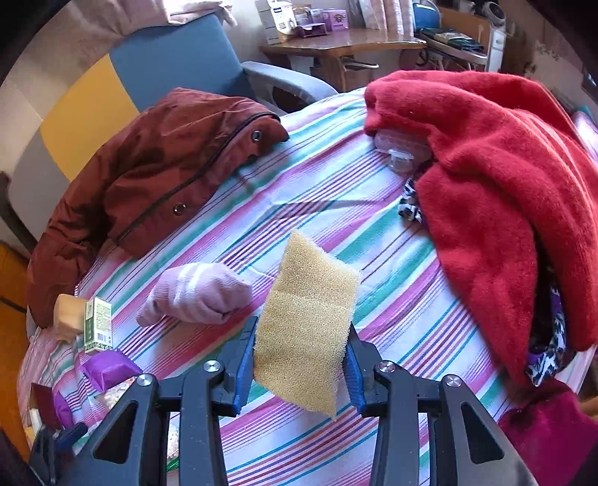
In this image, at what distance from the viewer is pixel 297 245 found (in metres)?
0.11

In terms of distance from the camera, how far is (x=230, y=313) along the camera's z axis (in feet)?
0.61

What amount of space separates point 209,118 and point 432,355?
1.129ft

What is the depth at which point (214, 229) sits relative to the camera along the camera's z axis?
0.788 ft

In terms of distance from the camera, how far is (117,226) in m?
0.23

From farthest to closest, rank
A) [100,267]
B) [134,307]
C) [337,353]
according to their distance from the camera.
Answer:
1. [100,267]
2. [134,307]
3. [337,353]

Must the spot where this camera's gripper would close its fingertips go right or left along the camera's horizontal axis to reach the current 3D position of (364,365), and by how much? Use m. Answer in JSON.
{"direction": "right", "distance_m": 0.024}

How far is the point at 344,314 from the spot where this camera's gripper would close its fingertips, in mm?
38

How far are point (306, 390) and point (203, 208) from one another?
23.8 cm

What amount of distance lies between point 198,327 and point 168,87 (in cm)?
76.3

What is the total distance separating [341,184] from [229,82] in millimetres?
693

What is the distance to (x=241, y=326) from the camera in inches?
7.40

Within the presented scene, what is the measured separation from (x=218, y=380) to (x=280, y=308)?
1.68 inches

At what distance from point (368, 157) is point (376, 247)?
0.12 meters

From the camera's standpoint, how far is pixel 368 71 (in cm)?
67.3

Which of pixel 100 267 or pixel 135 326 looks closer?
pixel 135 326

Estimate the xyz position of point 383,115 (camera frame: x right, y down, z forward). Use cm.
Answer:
(9.3, -16.0, 20.1)

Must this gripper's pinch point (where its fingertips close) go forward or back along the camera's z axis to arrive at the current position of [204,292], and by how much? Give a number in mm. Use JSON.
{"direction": "forward", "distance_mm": 37}

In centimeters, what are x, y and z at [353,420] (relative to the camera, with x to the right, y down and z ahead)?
(4.0, 11.5, 13.6)

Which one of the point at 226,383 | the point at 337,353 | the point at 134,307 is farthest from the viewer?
the point at 134,307

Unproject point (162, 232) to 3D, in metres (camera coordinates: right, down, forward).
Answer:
(-0.167, -0.037, 0.245)

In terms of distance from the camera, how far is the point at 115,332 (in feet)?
0.69

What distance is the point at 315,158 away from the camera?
252mm

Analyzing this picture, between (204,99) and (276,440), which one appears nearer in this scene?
(276,440)

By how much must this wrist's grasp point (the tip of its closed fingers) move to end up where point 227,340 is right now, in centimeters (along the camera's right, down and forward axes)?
(-6.3, 3.1, 5.6)

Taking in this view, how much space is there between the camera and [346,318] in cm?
9.9
